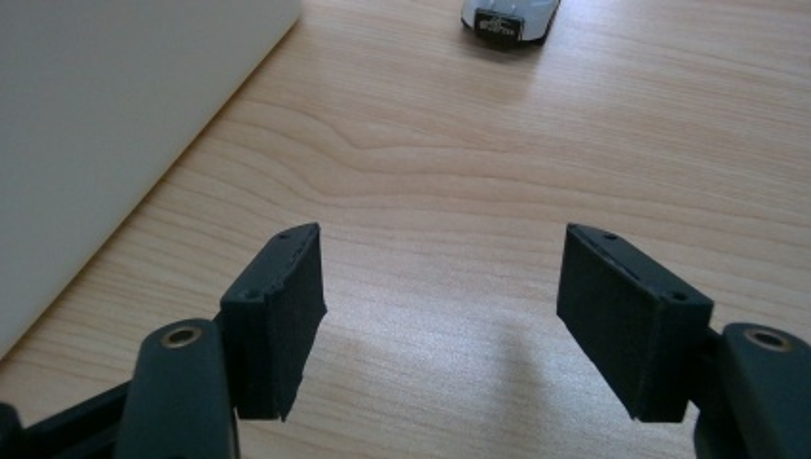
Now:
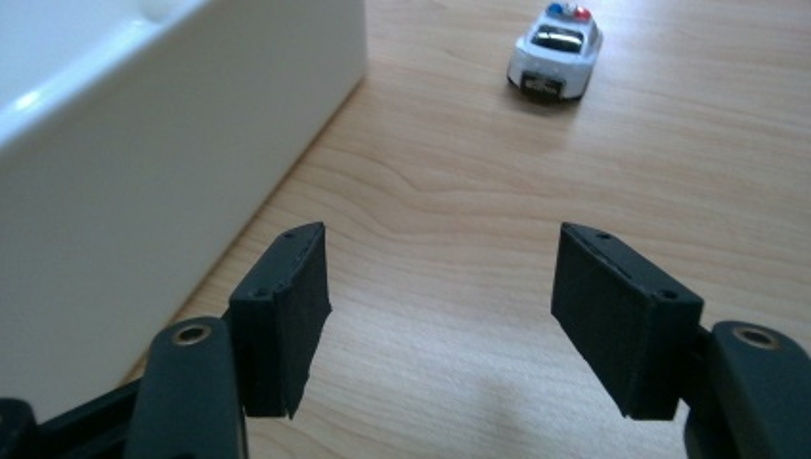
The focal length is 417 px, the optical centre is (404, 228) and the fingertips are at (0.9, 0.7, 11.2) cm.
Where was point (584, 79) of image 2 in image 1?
[545, 19]
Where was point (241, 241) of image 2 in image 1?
[145, 209]
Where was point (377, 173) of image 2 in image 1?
[309, 128]
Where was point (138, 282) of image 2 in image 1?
out of view
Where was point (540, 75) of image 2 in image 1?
[495, 13]
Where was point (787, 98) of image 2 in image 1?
[765, 42]
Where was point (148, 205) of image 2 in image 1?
out of view
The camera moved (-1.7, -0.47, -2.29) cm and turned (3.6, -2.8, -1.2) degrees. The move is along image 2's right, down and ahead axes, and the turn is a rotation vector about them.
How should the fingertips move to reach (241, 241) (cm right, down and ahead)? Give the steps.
Same point in image 1: (145, 209)
Lens distortion: small
With the camera's turn undone = (145, 209) rotated by (-3.6, 2.8, 1.2) degrees = (173, 230)
Parallax in x = 173 − 241 = -68 px
Pixels from centre = 173 − 404 = -231 px
Depth = (focal length × move right − pixels from centre × move ahead) / parallax = (417 × (-1.7) − (-231) × (-2.29)) / (-68) = (-708.9 − 528.99) / (-68) = -1237.89 / (-68) = 18.2 cm
Right of the camera = (x − centre x) × depth / focal length = (241 − 404) × 18.2 / 417 = -7.1 cm
Down from the camera = (y − centre y) × depth / focal length = (241 − 228) × 18.2 / 417 = 0.6 cm
Offset = (right, down, depth) − fingertips = (-7.1, 0.6, 18.2) − (0.9, 0.7, 11.2) = (-8.0, -0.1, 7.0) cm
Between the fingers? no
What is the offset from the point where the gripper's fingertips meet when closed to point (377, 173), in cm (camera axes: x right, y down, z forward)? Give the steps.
Same point in image 1: (309, 128)
Lens distortion: small
With the camera's turn undone = (309, 128) rotated by (-3.6, 2.8, 1.2) degrees = (333, 154)
Parallax in x = 333 − 377 = -44 px
Pixels from centre = 333 − 404 = -71 px
Depth = (focal length × move right − pixels from centre × move ahead) / parallax = (417 × (-1.7) − (-71) × (-2.29)) / (-44) = (-708.9 − 162.59) / (-44) = -871.49 / (-44) = 19.8 cm
Right of the camera = (x − centre x) × depth / focal length = (377 − 404) × 19.8 / 417 = -1.3 cm
Down from the camera = (y − centre y) × depth / focal length = (173 − 228) × 19.8 / 417 = -2.6 cm
Offset = (right, down, depth) − fingertips = (-1.3, -2.6, 19.8) − (0.9, 0.7, 11.2) = (-2.2, -3.3, 8.6) cm
Between the fingers? no
